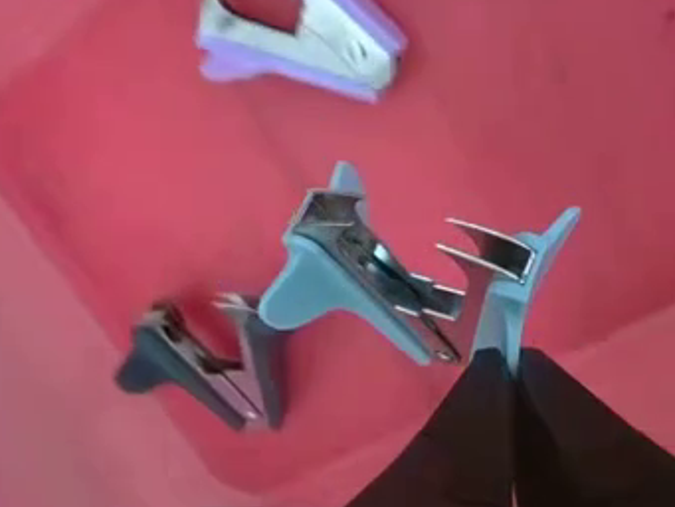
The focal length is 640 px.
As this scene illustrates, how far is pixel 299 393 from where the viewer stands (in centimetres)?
22.7

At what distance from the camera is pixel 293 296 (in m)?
0.127

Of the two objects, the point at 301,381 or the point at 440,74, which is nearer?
the point at 440,74

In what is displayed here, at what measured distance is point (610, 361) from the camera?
0.185m

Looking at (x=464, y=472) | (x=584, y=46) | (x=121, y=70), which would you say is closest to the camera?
(x=464, y=472)

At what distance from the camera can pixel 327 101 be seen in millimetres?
193

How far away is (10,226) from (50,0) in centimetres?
7.9

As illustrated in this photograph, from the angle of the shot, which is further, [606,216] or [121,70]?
[121,70]

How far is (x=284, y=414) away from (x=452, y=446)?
16.9cm

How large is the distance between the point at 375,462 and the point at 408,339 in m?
0.109

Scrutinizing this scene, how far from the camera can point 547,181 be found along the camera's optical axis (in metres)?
0.178

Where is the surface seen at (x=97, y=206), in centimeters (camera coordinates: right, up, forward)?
(-7.8, 1.5, 23.1)

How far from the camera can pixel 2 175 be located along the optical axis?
24.0cm

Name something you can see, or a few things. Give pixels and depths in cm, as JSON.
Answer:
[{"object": "light-blue staple remover", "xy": [503, 274], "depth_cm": 10.4}]

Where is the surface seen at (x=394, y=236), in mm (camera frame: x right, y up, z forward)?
(18, 5, 199)

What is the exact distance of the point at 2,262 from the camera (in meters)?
0.252

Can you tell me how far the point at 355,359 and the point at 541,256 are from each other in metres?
0.124

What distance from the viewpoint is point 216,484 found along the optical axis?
0.819ft
